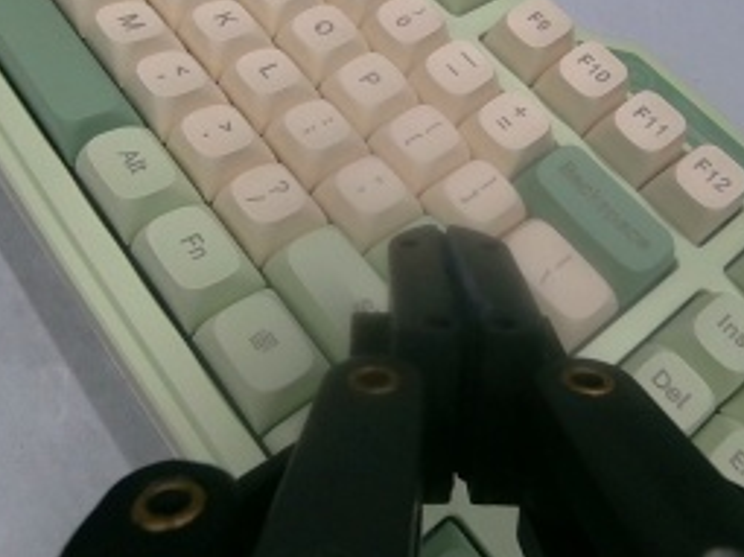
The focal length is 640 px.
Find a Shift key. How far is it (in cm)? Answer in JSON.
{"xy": [336, 287], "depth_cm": 12.1}
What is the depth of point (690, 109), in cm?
16.4
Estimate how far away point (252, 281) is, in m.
0.122
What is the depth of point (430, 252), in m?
0.095
